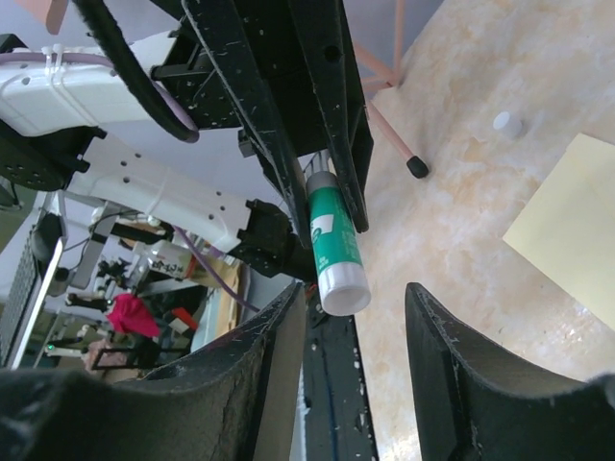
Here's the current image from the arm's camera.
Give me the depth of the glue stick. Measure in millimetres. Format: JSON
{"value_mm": 160}

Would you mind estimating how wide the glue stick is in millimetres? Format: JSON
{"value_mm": 18}

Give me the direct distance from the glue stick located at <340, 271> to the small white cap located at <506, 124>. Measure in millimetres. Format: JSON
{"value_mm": 303}

